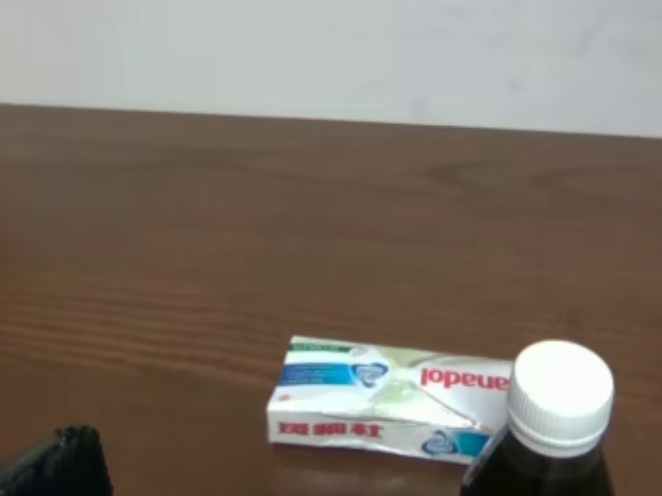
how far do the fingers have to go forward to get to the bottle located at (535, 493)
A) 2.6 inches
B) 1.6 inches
A

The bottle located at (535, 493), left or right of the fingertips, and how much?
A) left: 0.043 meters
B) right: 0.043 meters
B

